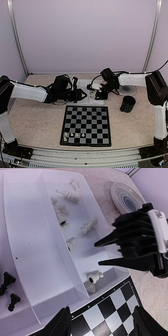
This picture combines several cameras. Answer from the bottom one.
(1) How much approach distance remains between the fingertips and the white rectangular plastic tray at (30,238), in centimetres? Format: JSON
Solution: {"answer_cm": 10.8}
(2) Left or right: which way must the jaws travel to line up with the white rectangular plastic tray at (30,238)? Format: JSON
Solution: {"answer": "left"}
